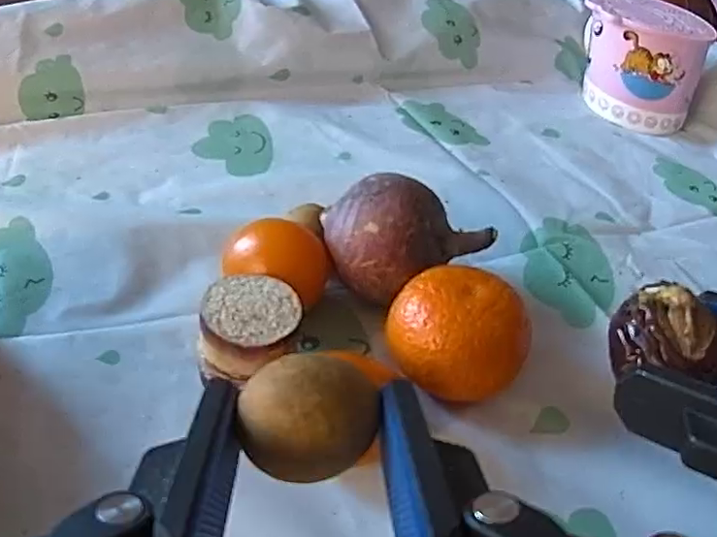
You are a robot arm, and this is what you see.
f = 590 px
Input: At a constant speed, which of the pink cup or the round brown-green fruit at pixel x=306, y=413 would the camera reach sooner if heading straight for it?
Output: the round brown-green fruit
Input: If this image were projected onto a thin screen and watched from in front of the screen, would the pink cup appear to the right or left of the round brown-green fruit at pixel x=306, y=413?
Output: right
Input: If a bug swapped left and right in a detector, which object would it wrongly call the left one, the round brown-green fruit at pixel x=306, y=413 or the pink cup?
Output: the pink cup
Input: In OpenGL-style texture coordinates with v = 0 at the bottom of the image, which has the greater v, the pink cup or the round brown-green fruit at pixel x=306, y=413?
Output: the pink cup
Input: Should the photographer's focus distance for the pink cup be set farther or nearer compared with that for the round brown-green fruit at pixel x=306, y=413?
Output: farther
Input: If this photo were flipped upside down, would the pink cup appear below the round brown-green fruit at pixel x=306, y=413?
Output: yes
